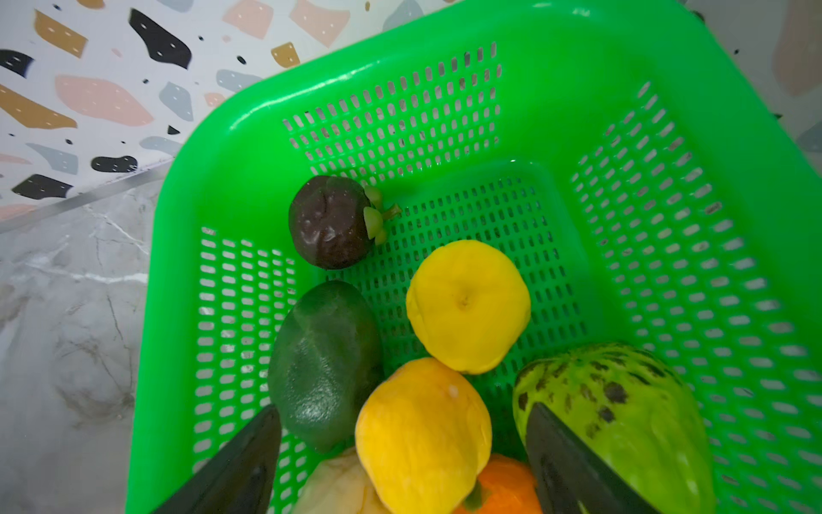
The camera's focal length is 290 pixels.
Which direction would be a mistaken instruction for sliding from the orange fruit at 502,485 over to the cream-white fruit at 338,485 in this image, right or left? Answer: right
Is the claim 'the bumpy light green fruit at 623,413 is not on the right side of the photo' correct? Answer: no
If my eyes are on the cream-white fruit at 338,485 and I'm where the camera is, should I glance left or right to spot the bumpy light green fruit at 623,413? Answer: right
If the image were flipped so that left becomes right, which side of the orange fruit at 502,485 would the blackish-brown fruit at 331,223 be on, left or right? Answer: right
